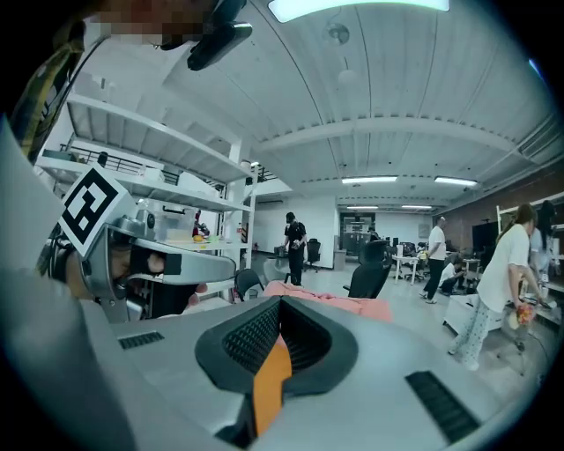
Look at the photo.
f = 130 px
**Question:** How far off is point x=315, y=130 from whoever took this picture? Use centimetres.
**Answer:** Roughly 179.1 cm.

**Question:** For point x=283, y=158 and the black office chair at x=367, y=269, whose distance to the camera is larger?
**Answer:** Point x=283, y=158.

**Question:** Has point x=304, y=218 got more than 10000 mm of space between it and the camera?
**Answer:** No.

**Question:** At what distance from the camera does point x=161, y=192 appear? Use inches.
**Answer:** Roughly 31.2 in.

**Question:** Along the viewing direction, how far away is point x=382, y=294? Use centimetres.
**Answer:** Roughly 240.2 cm.

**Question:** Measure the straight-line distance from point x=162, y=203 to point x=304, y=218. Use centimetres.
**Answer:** Roughly 467.2 cm.

